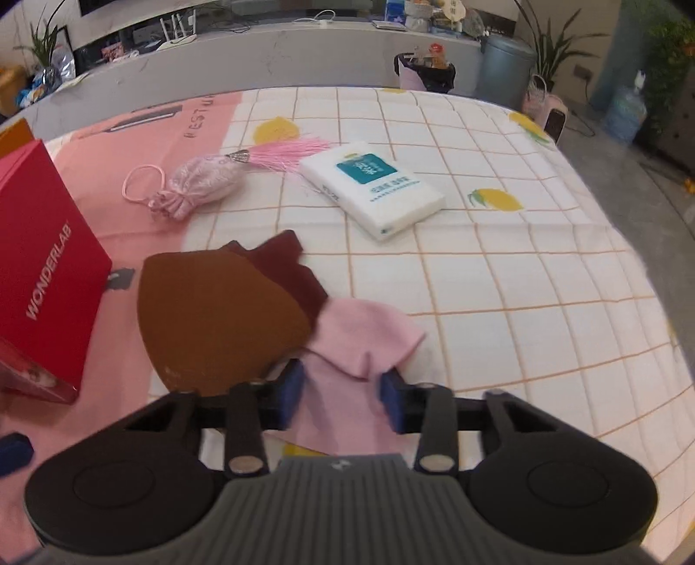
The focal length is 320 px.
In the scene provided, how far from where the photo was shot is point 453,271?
19.6 cm

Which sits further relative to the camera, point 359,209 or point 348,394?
point 359,209

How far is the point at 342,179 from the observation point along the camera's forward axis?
227 mm

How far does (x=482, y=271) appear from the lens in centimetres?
19.7

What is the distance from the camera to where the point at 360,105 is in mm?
319

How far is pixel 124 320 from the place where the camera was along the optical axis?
0.560 feet

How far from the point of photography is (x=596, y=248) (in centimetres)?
21.2

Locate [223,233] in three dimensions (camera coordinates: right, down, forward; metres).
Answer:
(-0.082, -0.041, 0.210)

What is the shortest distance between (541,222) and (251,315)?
22.6cm

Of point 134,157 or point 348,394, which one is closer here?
point 348,394

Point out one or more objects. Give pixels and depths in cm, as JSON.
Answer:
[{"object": "pink cloth", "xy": [356, 348], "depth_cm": 15.2}, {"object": "pink drawstring pouch", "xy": [204, 185], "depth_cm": 21.3}, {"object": "tablecloth", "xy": [500, 283], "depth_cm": 19.2}, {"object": "white tissue pack", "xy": [374, 187], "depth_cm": 22.3}]

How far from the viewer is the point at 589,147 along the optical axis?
1.253 metres

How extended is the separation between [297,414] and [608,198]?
150.0cm

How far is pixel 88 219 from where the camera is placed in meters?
0.223

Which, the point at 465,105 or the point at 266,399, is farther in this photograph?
the point at 465,105

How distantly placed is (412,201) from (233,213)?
0.128 m

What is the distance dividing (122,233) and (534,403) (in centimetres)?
30.6

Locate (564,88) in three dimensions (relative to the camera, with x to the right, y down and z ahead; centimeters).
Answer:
(144.9, -134.8, 144.9)
